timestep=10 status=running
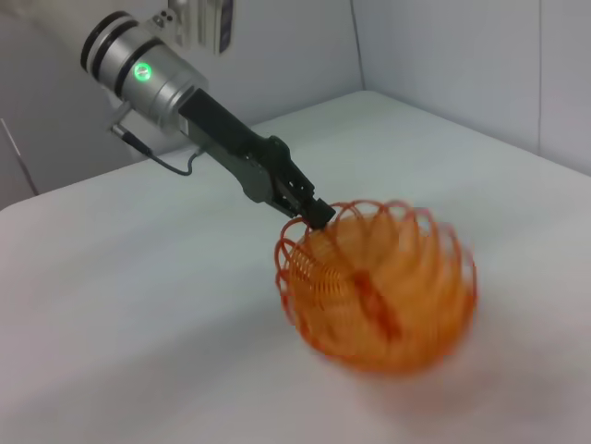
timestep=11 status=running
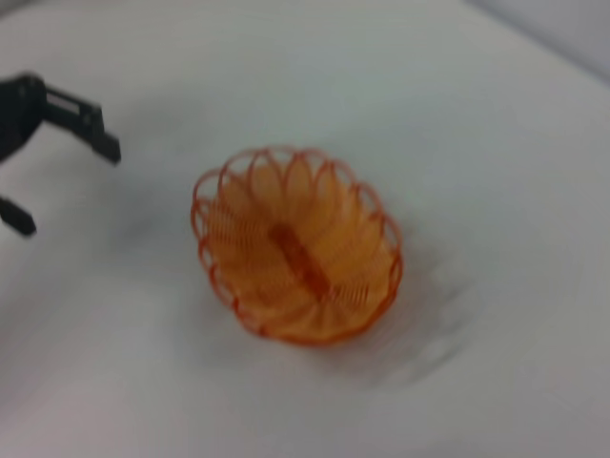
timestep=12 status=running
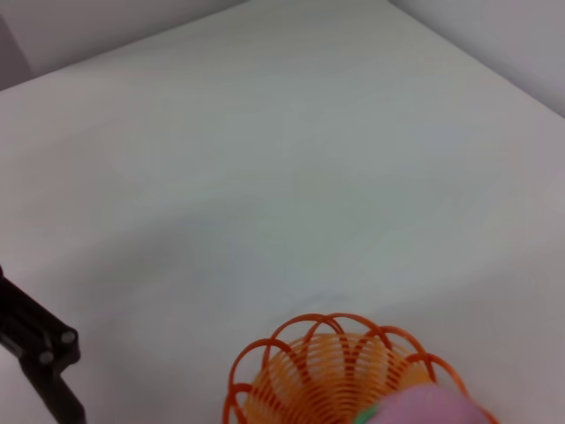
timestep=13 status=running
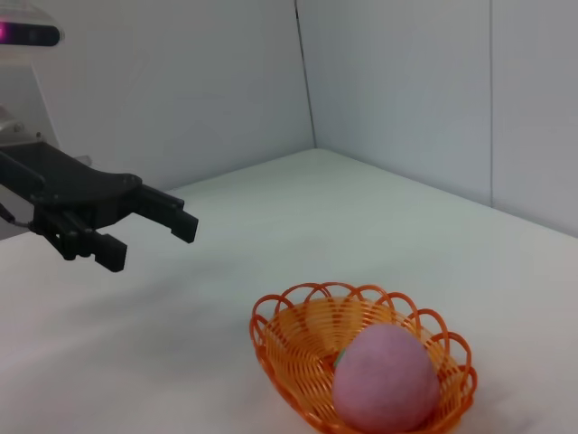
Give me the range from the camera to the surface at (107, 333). Approx. 50.0 centimeters
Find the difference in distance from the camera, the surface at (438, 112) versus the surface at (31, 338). Approx. 14.7 centimeters
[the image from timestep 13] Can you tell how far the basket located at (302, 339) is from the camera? Approx. 41.2 centimeters
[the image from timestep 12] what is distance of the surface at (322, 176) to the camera Approx. 43.2 centimeters
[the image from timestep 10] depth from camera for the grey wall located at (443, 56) Approx. 72.1 centimeters
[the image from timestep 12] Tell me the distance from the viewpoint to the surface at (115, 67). Approx. 60.8 centimeters
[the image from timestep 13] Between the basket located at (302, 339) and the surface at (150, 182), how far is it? Approx. 51.1 centimeters
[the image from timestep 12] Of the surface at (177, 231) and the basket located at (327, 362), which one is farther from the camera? The surface at (177, 231)
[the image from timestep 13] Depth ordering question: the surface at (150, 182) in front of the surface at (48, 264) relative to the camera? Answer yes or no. No
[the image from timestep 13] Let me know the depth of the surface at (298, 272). Approx. 54.4 centimeters
